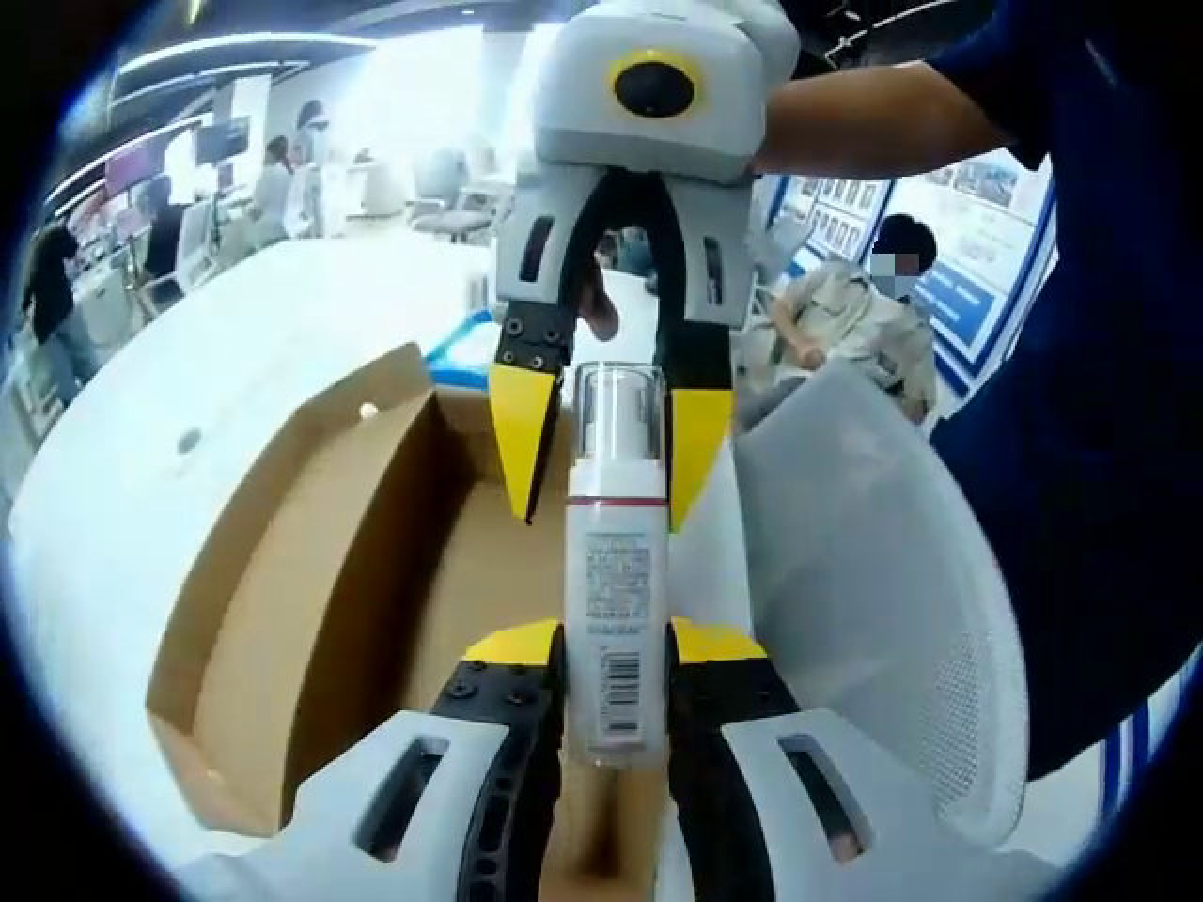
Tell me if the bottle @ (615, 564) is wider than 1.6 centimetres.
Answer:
Yes
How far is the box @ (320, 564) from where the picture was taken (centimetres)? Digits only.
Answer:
15.1
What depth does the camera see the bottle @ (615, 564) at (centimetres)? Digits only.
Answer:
9.8
